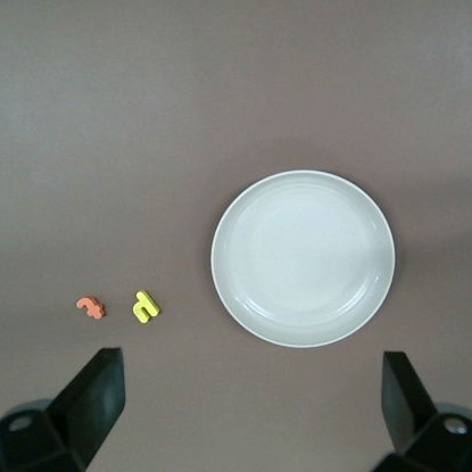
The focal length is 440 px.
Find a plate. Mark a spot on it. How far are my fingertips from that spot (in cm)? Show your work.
Where the fingertips would meet: pixel (256, 361), depth ≈ 16.4 cm
Plate: pixel (301, 258), depth ≈ 49.4 cm
Forward = object depth - fingertip depth = 49.4 - 16.4 = 33.0 cm
Right of the fingertips ≈ 2.9 cm
Down from the fingertips ≈ 0.5 cm
Distance = √(forward² + right² + down²) = √(33.0² + 2.9² + 0.5²) = 33.1 cm
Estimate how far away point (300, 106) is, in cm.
47.1
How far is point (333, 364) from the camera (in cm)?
51.8
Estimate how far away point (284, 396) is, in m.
0.524
